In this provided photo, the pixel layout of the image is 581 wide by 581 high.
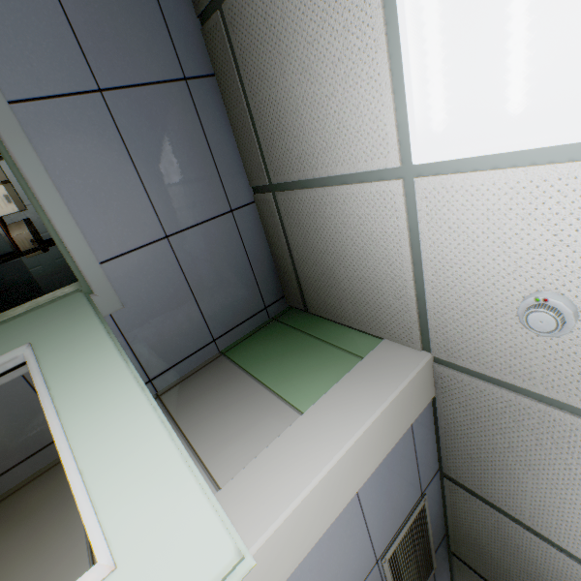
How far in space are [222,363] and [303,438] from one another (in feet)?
3.09

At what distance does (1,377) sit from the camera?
1.34m

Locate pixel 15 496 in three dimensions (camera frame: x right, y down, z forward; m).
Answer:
(-1.43, 1.07, 1.64)

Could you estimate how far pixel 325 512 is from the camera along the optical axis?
133 centimetres

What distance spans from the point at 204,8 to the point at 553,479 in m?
3.05

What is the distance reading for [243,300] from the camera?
7.83 feet

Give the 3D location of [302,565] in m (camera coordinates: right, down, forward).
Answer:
(0.05, 1.19, 1.35)

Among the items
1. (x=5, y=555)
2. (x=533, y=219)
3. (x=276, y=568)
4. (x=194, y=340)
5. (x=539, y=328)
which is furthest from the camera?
(x=194, y=340)

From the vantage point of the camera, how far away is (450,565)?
8.80ft

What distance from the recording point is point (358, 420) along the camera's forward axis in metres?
1.44

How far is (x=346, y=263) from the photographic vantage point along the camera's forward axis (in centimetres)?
185

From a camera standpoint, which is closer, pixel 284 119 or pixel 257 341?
pixel 284 119

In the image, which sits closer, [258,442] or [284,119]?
[258,442]

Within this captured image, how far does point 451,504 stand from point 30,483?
2.64 metres

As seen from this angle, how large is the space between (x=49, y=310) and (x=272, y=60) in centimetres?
167

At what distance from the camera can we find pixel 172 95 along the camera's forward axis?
5.97 feet

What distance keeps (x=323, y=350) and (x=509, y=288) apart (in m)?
1.11

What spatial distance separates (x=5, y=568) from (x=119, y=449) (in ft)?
2.84

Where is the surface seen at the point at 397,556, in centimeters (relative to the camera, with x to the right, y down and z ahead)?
(66, 165, 195)

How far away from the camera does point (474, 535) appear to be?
7.12 ft

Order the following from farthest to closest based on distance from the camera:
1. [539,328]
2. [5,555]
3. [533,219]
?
[5,555] → [539,328] → [533,219]

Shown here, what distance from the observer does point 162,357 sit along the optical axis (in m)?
2.08

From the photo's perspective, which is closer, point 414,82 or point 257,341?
point 414,82
